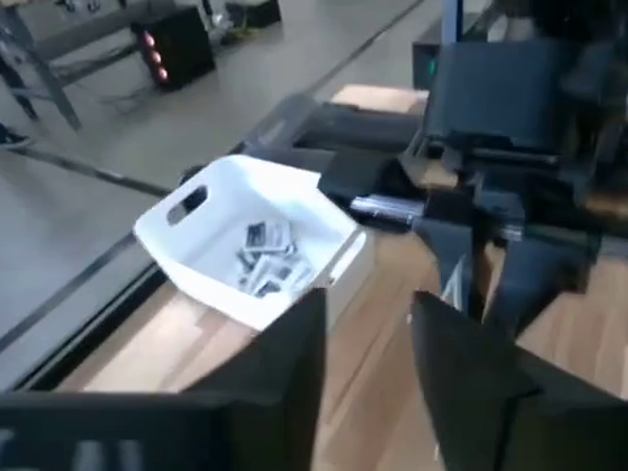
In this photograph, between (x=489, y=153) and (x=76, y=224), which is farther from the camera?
(x=76, y=224)

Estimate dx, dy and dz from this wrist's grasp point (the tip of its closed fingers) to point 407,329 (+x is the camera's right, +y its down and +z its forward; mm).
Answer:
(63, 59, 245)

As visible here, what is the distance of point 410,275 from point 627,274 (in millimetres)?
189

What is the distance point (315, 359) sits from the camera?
3.08 inches

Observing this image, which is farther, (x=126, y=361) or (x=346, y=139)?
(x=346, y=139)

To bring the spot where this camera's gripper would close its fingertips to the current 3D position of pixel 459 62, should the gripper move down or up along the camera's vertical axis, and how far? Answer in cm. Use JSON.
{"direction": "up", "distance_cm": 7.9}

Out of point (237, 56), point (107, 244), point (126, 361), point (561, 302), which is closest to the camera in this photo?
point (561, 302)

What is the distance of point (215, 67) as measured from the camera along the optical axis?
3719 millimetres

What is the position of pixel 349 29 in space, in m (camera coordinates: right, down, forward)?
(0.340, -1.915, 3.929)

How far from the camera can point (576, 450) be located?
0.045m

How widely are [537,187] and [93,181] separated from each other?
2798mm

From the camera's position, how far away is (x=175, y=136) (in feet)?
9.332

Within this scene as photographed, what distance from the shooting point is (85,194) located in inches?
97.79

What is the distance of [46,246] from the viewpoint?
2138 millimetres

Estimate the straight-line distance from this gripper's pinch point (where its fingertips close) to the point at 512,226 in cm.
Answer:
10.1

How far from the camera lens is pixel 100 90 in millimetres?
3670

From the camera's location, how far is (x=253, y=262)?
42.8cm

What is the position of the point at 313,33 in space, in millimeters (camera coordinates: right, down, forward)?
(0, -1921, 4038)

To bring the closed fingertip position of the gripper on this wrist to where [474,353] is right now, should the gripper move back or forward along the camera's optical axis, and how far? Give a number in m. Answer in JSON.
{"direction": "back", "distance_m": 0.038}

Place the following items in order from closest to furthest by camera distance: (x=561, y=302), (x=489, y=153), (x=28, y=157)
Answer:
1. (x=489, y=153)
2. (x=561, y=302)
3. (x=28, y=157)

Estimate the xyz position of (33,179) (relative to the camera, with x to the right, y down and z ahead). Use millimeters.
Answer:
(-1742, -346, 2723)

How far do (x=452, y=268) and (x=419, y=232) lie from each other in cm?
2.2

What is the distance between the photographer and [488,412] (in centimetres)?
6.5

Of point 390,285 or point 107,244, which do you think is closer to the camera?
point 390,285

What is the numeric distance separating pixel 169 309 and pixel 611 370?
0.382 metres

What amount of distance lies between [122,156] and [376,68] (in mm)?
1857

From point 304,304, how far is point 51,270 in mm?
2228
